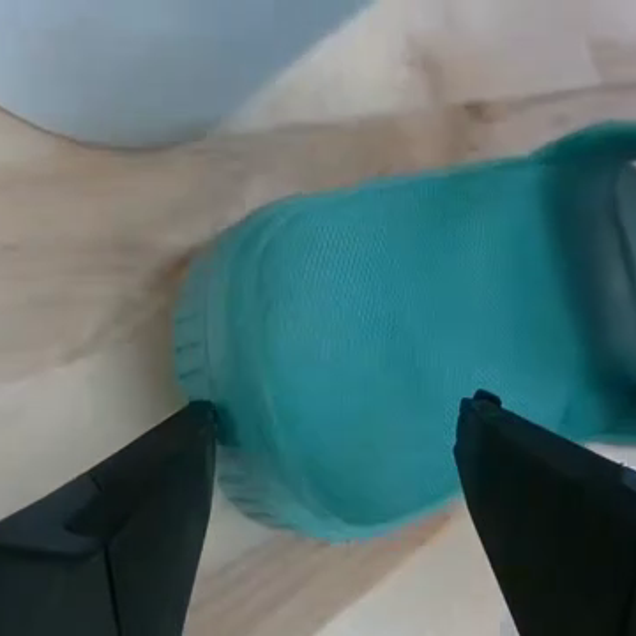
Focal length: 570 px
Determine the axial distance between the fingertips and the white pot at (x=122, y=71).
0.6 in
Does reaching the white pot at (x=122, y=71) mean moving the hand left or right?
Left
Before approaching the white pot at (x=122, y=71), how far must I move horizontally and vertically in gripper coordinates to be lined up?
Left: 1.5 in, up: 2.5 in
